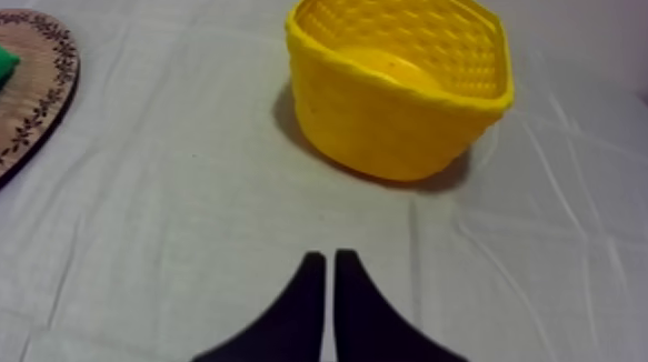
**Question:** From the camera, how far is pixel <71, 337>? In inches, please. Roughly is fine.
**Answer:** That's 8 inches.

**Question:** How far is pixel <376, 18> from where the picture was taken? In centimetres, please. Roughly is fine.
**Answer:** That's 44 centimetres.

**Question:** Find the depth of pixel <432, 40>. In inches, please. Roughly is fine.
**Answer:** About 17 inches.

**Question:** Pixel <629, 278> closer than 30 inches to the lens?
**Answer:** yes

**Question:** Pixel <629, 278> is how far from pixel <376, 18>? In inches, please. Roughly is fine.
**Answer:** 15 inches or so.

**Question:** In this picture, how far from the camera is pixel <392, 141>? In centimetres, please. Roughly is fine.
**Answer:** About 31 centimetres from the camera.

